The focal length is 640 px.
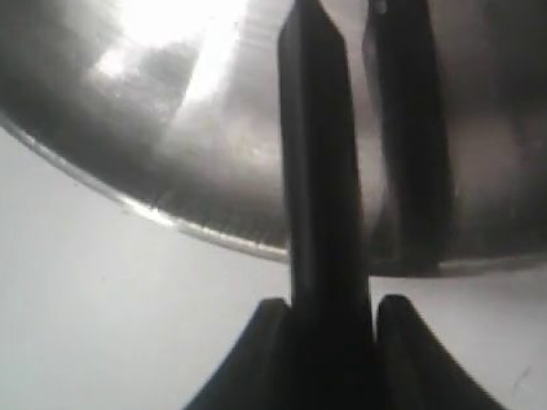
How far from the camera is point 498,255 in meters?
0.118

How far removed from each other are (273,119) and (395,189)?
0.031 metres

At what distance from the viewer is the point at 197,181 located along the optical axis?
0.467ft

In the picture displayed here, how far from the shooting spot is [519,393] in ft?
0.476

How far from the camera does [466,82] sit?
12.1 centimetres

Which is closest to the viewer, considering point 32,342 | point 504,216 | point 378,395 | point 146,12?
point 378,395

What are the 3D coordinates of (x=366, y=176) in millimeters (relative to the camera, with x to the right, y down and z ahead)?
(19, -6, 130)

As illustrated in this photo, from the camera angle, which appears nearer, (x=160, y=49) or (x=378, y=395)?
(x=378, y=395)

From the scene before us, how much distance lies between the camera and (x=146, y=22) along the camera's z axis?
14.4 centimetres

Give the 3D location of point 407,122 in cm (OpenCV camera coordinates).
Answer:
(2.7, -1.7, 12.7)

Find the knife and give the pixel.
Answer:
[323, 166]

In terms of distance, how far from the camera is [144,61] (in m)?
0.146

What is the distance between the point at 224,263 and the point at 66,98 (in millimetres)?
55

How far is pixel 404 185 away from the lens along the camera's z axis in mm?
127

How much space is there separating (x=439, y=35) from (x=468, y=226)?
0.037 m

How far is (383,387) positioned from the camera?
0.286 feet

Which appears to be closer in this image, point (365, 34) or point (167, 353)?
point (365, 34)
